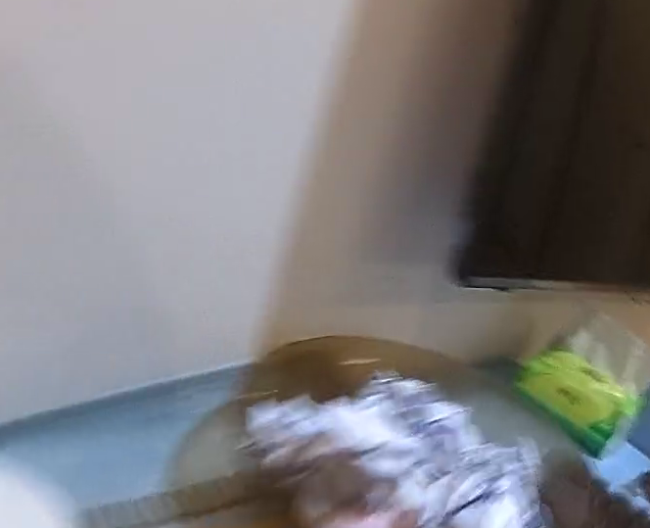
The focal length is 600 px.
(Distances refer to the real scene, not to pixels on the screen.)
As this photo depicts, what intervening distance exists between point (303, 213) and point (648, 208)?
38.3 cm

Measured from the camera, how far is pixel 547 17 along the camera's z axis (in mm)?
385

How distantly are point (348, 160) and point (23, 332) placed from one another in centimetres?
26.9

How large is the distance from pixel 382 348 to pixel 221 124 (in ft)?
0.762

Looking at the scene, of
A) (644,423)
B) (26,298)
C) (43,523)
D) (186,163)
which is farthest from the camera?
(644,423)

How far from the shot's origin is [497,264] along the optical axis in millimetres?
456

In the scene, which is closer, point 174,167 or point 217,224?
point 174,167

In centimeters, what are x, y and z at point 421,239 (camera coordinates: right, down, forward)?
(8.9, -2.4, 55.7)

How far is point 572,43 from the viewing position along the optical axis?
1.323ft

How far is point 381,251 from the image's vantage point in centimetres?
53.2

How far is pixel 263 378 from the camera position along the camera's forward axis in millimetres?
423

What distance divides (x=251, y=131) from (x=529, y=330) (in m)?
0.509

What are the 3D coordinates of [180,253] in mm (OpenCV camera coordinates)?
(-100, -9, 412)

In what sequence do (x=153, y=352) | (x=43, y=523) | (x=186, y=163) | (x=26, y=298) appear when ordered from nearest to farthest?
(x=43, y=523)
(x=26, y=298)
(x=186, y=163)
(x=153, y=352)

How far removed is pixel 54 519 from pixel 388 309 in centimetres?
35.9

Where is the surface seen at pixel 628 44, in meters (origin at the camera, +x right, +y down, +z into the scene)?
(0.254, -0.202, 0.449)

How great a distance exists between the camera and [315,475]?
1.045 ft

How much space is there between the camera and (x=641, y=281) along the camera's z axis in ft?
2.137

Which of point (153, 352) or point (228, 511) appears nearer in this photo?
point (228, 511)

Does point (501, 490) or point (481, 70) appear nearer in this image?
point (501, 490)

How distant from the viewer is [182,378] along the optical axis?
1.489ft

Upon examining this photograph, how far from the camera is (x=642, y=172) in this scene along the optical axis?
54.8cm

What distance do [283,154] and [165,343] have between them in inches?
6.39
